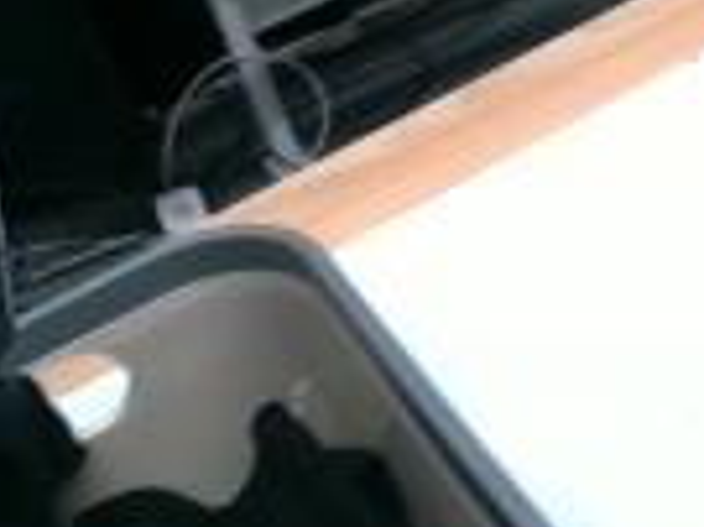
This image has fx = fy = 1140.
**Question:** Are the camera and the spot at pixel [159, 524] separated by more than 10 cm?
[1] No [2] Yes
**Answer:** [2]

